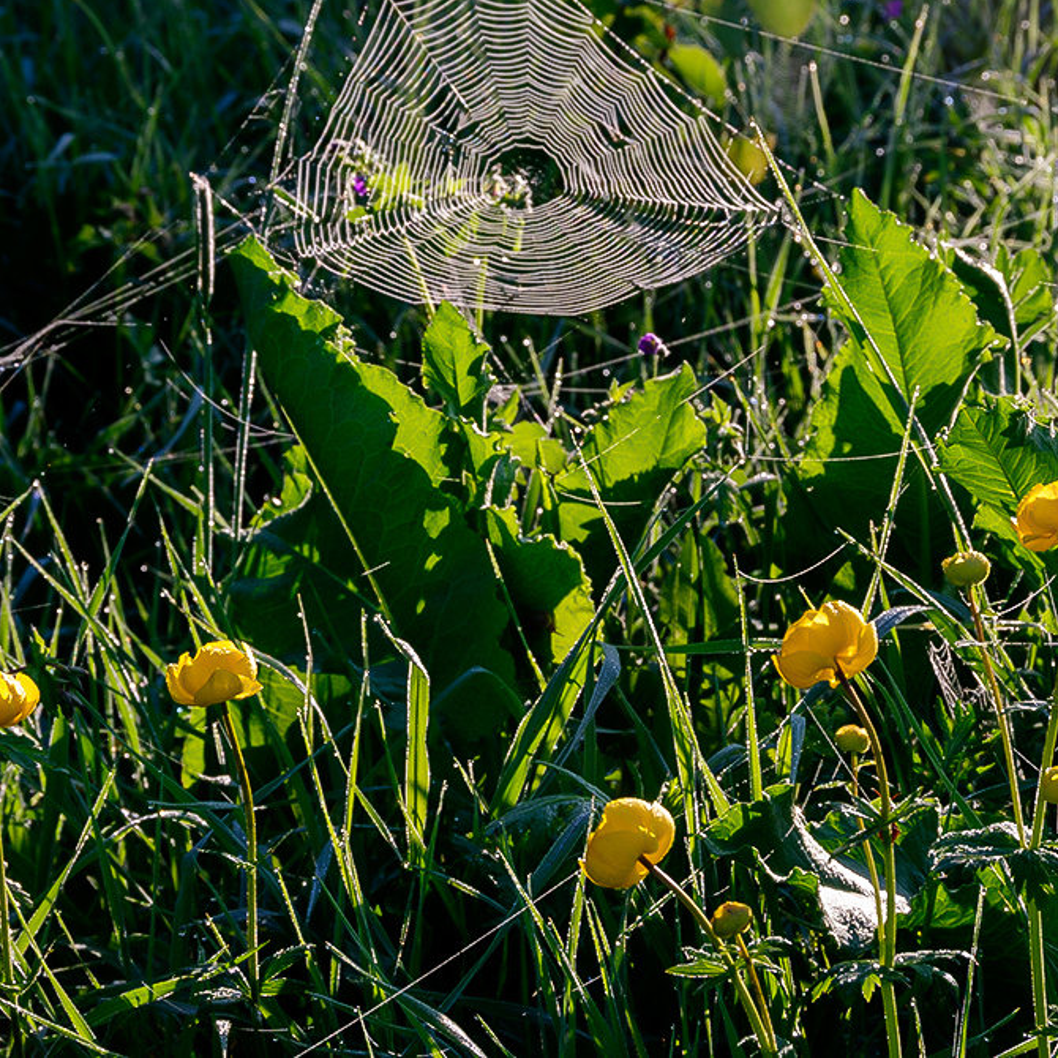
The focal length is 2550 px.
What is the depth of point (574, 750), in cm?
120.5
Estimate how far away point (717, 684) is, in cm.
129.6
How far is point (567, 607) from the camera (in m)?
1.29
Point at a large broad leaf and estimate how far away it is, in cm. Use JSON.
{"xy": [365, 509], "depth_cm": 127.6}
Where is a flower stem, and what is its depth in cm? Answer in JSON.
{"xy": [247, 842], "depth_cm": 112.1}
